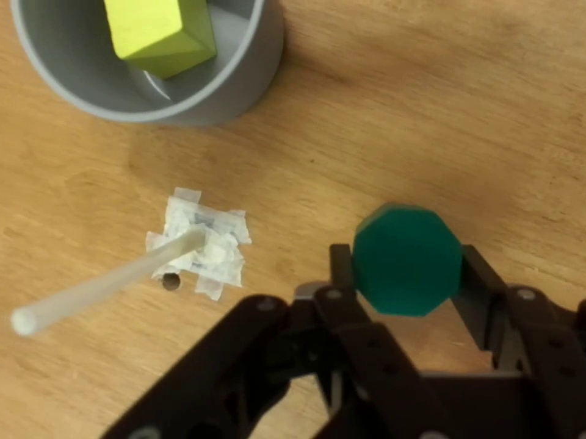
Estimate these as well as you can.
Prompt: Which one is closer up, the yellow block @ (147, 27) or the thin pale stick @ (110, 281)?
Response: Should be the thin pale stick.

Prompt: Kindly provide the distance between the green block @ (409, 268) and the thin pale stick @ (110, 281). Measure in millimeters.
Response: Just about 97 millimeters.

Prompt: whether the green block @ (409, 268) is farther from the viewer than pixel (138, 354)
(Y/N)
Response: N

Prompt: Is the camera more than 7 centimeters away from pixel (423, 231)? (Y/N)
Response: Y

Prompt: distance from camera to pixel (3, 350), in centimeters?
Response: Roughly 23.7 centimeters from the viewpoint.

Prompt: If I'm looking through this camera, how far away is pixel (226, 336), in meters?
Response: About 0.106 meters.

